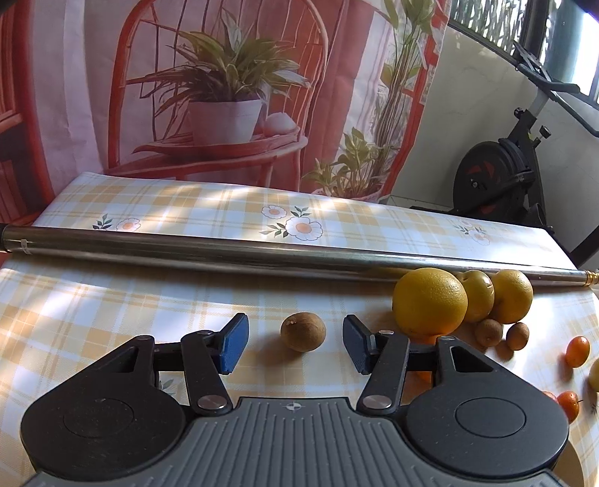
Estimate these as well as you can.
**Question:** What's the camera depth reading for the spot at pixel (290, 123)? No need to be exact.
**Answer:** 54 centimetres, roughly.

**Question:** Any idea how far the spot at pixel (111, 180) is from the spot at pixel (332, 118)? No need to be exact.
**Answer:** Roughly 50 centimetres in a straight line.

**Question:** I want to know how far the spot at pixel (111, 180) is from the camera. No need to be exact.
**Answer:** Somewhere near 32 centimetres.

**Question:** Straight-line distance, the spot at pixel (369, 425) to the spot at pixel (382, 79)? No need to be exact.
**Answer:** approx 77 centimetres

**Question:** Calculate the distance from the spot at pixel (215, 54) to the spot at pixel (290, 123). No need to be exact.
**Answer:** About 23 centimetres.

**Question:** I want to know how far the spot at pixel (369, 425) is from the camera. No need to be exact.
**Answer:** Roughly 5 centimetres from the viewpoint.

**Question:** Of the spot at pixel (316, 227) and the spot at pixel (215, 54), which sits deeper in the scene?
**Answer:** The spot at pixel (215, 54), it's more distant.

